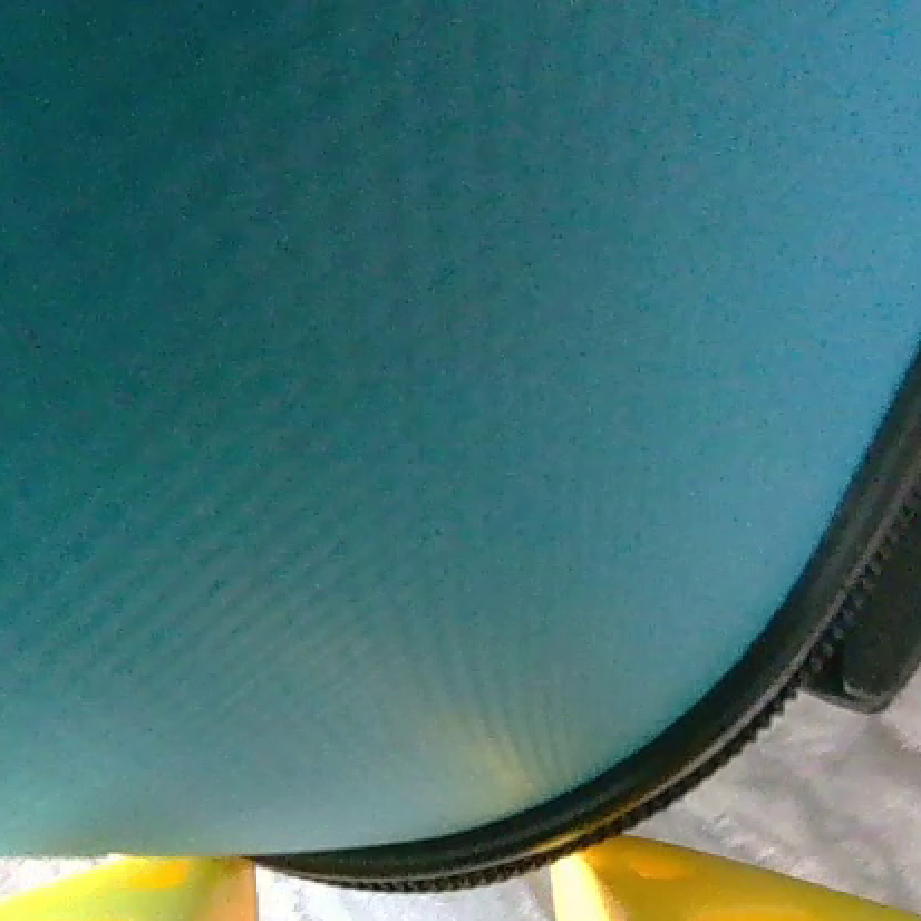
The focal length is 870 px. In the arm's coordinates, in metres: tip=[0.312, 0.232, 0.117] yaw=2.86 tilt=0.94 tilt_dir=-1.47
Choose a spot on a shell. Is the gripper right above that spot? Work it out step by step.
Shell: at (311, 402)
Going straight down, the gripper lands at: (412, 866)
Gap right in the picture ≈ 0.025 m (as if seen from straight overhead; perspective puts the point's pixel left of the landing spot)
Gap up in the picture ≈ 0.019 m
Picture right, in the arm's axes = (cos(yaw), sin(yaw)) = (cos(2.86), sin(2.86)) = (-0.961, 0.278)
Picture up, in the arm's axes = (-sin(yaw), cos(yaw)) = (-0.278, -0.961)
Move = gap right × picture right + gap up × picture up = 0.025 × (-0.961, 0.278) + 0.019 × (-0.278, -0.961) = (-0.029, -0.011) m
New position = tip + move = (0.312, 0.232) + (-0.029, -0.011) = (0.283, 0.221) m
Distance to move = √((-0.029)² + (-0.011)²) = 0.031 m
Lined up (within 0.02 m)? 0.031 ≥ 0.02, so no
